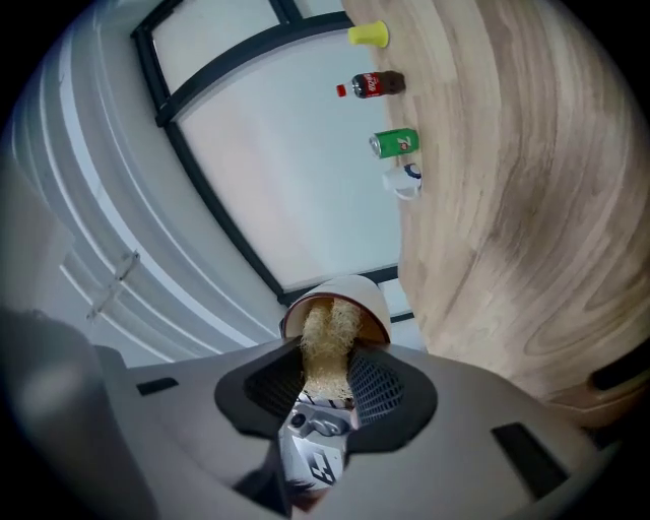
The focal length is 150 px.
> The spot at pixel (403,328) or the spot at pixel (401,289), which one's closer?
The spot at pixel (401,289).
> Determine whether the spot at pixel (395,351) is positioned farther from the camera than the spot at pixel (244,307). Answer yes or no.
No.
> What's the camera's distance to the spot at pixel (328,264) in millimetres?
1245 millimeters.
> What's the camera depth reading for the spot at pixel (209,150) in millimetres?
650 millimeters.
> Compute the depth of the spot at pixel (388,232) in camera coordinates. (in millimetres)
1033 millimeters.
